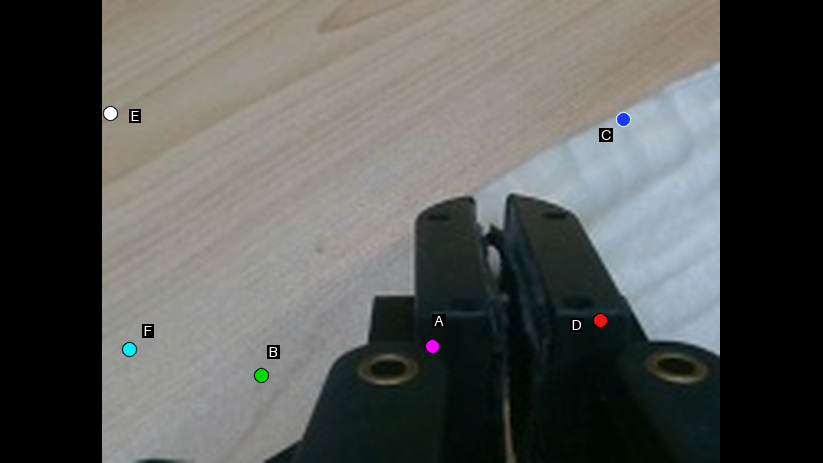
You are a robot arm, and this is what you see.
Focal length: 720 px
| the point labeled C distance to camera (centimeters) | 16.9 |
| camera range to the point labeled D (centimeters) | 8.1 |
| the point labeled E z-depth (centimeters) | 16.9 |
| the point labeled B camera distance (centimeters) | 14.0 |
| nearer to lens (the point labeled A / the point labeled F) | point labeled A |
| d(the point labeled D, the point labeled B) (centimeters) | 8.0 |
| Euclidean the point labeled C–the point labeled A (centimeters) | 10.5 |
